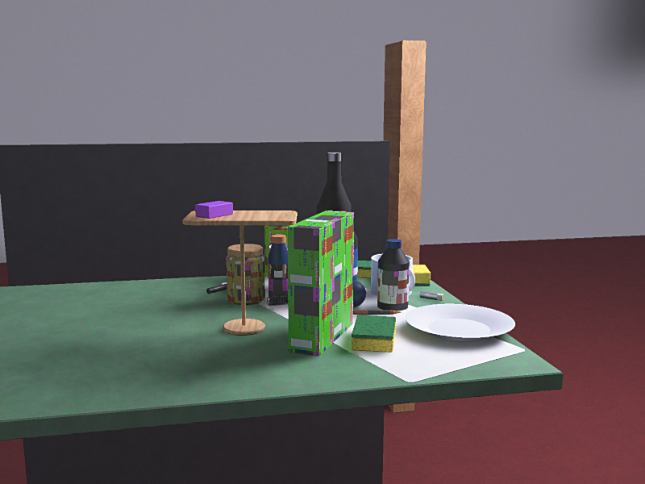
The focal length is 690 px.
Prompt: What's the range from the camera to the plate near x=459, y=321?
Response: roughly 1.31 m

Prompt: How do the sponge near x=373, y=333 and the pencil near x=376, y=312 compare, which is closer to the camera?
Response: the sponge

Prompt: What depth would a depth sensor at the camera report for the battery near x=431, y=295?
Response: roughly 1.46 m

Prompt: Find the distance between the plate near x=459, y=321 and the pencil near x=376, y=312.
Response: roughly 0.16 m

